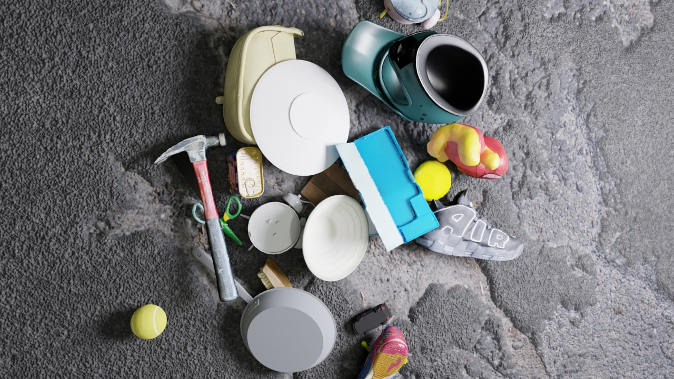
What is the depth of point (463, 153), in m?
0.997
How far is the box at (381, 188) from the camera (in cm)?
101.7
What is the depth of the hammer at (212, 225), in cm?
94.2
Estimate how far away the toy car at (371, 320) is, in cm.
107.8
